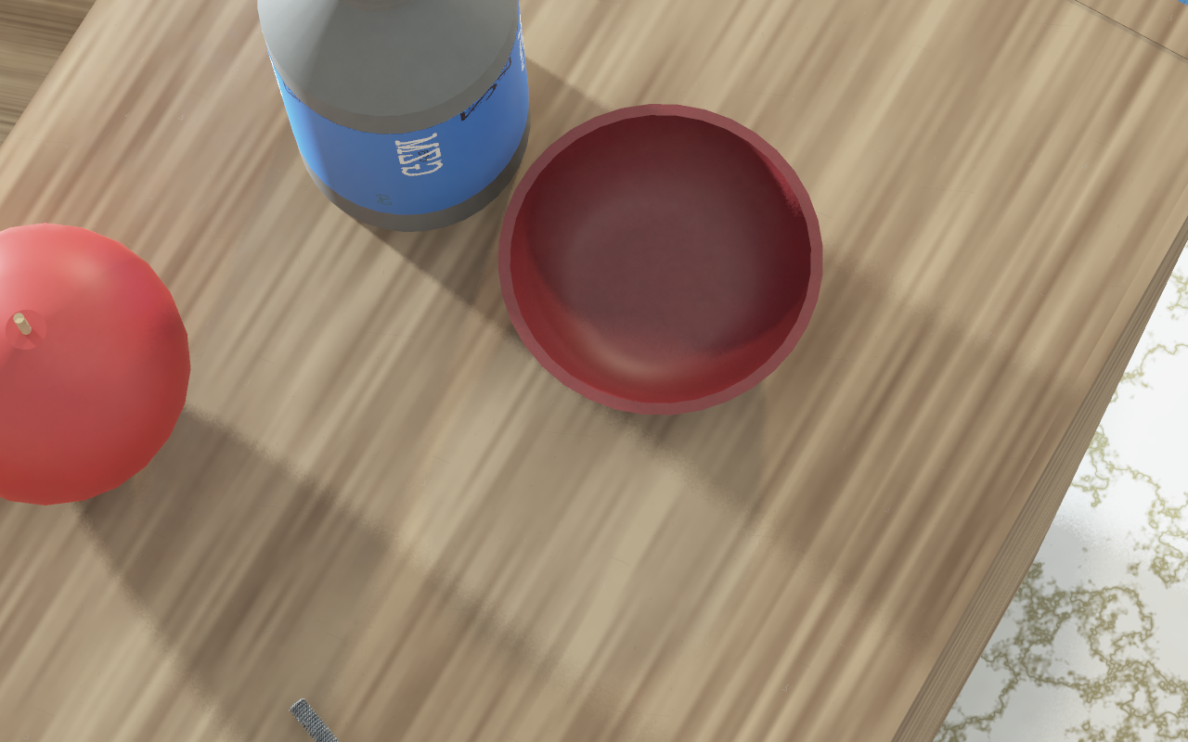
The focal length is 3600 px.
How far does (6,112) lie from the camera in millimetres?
1503

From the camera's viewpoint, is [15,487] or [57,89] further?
[57,89]

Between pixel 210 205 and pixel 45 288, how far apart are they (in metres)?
0.081

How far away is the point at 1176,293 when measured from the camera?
1.572 meters

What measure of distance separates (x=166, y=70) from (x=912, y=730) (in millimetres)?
299

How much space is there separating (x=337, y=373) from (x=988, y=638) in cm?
62.4

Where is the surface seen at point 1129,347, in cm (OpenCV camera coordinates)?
(16.4, -0.7, 110.2)

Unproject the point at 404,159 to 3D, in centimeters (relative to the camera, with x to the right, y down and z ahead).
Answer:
(-4.6, -5.1, 86.9)

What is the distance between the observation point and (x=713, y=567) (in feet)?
2.963

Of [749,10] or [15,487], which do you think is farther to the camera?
[749,10]

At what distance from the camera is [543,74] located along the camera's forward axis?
3.076 ft

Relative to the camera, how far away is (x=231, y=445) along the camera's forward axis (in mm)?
913

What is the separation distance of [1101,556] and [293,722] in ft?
2.332

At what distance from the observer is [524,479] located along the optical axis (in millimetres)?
910

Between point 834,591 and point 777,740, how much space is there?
0.040 m

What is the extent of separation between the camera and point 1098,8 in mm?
939

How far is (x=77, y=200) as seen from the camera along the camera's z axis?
93.1 centimetres

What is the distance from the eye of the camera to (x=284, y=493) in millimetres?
910

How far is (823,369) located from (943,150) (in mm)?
66

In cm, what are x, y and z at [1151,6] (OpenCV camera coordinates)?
(14.5, -9.5, 93.9)
